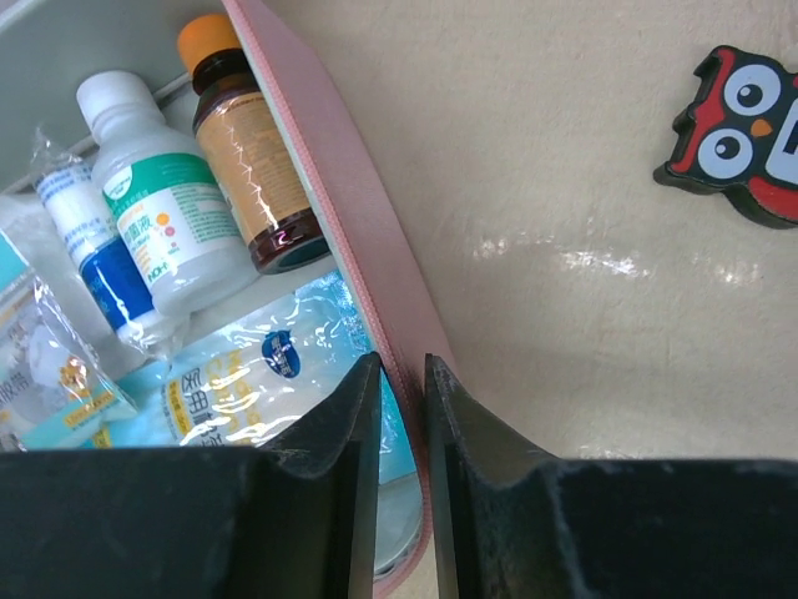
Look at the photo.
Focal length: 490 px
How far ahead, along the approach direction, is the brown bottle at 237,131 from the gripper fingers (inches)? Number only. 3.1
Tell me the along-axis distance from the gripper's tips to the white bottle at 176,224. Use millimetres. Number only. 59
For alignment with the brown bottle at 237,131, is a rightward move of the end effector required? No
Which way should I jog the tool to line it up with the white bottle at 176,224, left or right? left
